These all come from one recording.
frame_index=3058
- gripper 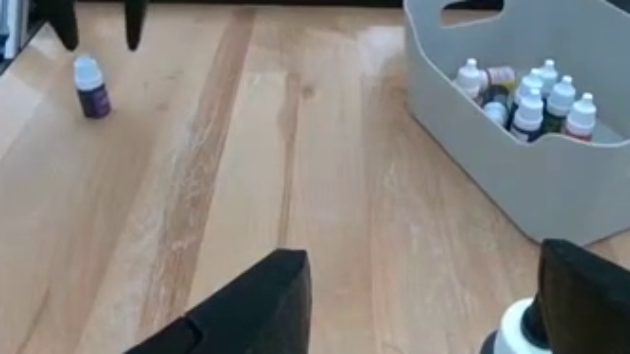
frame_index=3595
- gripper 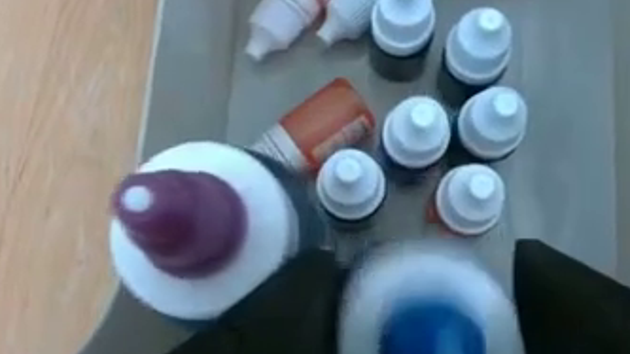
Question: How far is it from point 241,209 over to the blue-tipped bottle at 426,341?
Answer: Approximately 0.036m.

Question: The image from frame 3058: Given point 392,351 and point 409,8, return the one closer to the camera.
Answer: It looks like point 392,351 is nearer.

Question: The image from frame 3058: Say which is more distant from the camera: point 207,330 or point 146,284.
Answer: The farther one is point 146,284.

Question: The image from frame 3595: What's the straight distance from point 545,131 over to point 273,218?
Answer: Close to 0.116m.

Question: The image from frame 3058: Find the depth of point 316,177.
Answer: Roughly 0.392m.

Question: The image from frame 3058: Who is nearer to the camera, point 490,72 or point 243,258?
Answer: Point 243,258 is closest.

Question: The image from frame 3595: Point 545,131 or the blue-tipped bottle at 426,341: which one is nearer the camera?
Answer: the blue-tipped bottle at 426,341

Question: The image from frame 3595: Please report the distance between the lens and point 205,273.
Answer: Estimated at 0.099m.

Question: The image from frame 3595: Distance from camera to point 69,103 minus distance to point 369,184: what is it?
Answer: Around 0.056m deeper.

